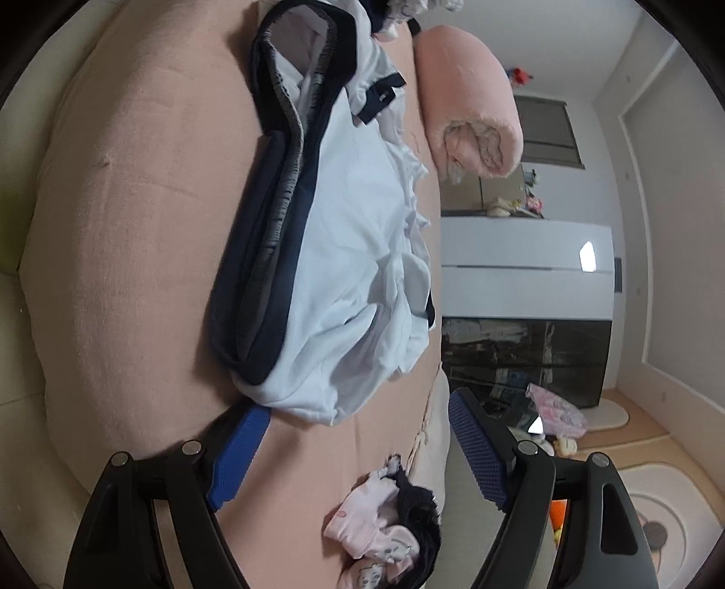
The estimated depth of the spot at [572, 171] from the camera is 2027 millimetres.
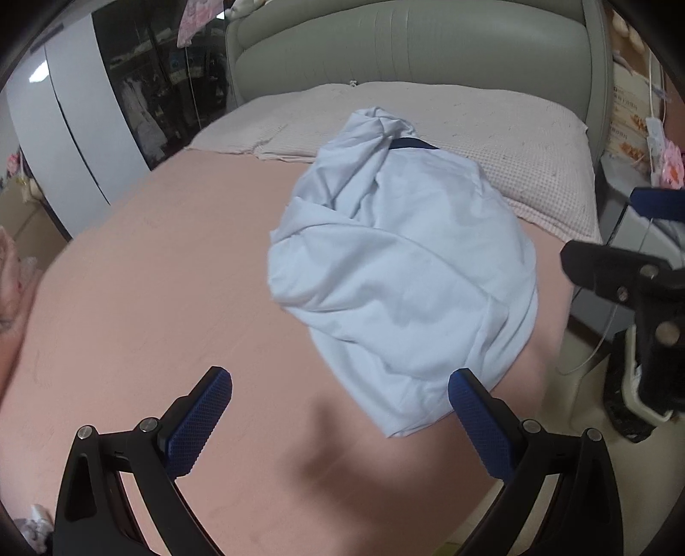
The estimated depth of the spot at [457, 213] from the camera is 181 millimetres.
